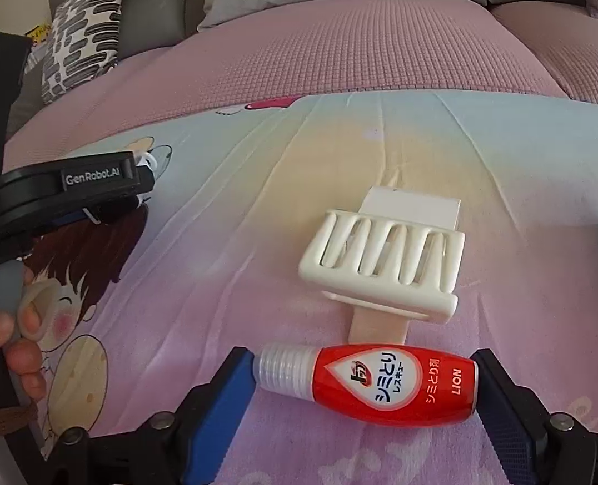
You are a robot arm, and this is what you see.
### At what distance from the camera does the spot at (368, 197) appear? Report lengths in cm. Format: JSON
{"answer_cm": 14.7}

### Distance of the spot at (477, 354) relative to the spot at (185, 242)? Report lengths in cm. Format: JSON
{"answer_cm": 16.1}

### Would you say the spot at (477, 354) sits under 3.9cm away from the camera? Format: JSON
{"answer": false}

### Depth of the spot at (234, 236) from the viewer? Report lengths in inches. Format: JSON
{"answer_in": 7.3}

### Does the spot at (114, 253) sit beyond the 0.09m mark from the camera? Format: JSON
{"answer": true}

